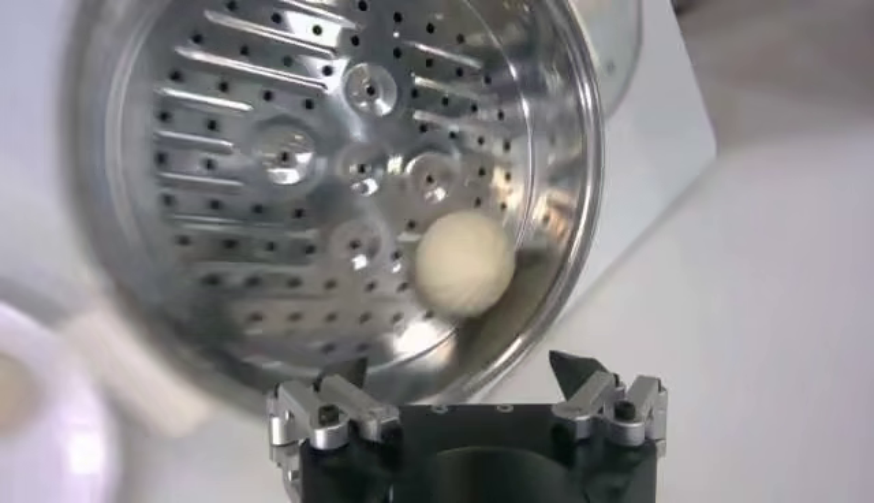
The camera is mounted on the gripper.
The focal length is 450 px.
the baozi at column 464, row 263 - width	0.07 metres
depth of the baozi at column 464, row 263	0.32 metres
